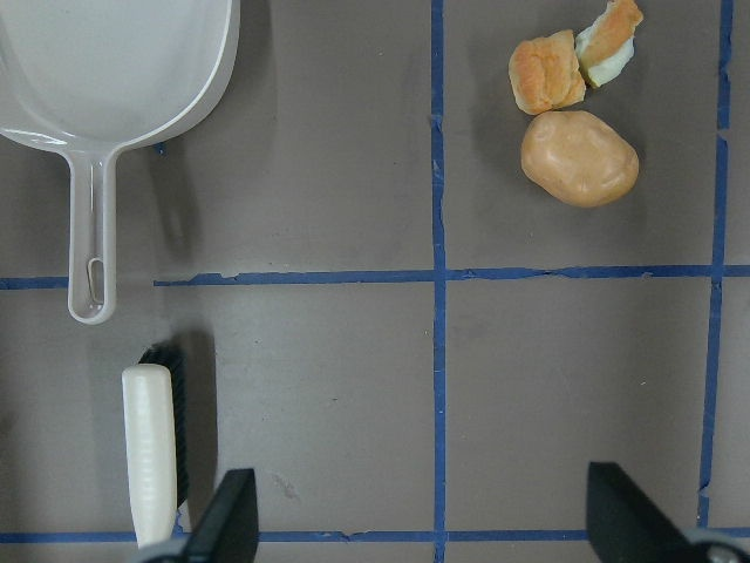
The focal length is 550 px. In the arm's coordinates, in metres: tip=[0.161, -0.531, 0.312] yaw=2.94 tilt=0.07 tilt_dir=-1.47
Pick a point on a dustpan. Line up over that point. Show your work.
Dustpan: at (106, 79)
Where the gripper would land: (400, 331)
Gap right in the picture ~ -0.245 m
Gap up in the picture ~ 0.219 m
Picture right, in the arm's axes = (cos(yaw), sin(yaw)) = (cos(2.94), sin(2.94)) = (-0.980, 0.200)
Picture up, in the arm's axes = (-sin(yaw), cos(yaw)) = (-0.200, -0.980)
Move = gap right * picture right + gap up * picture up = -0.245 * (-0.980, 0.200) + 0.219 * (-0.200, -0.980) = (0.196, -0.264) m
Goal = tip + move = (0.161, -0.531) + (0.196, -0.264) = (0.357, -0.795) m
Distance to move = sqrt(0.196**2 + (-0.264)**2) = 0.329 m
Lined up before the move (within 0.02 m)? 0.329 >= 0.02, so no
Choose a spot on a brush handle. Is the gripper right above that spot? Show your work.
Brush handle: at (147, 381)
Where the gripper would land: (400, 331)
Gap right in the picture ~ -0.201 m
Gap up in the picture ~ -0.030 m
Picture right, in the arm's axes = (cos(yaw), sin(yaw)) = (cos(2.94), sin(2.94)) = (-0.980, 0.200)
Picture up, in the arm's axes = (-sin(yaw), cos(yaw)) = (-0.200, -0.980)
Move = gap right * picture right + gap up * picture up = -0.201 * (-0.980, 0.200) + (-0.030) * (-0.200, -0.980) = (0.203, -0.011) m
Goal = tip + move = (0.161, -0.531) + (0.203, -0.011) = (0.364, -0.542) m
Distance to move = sqrt(0.203**2 + (-0.011)**2) = 0.203 m
Lined up (within 0.02 m)? 0.203 >= 0.02, so no
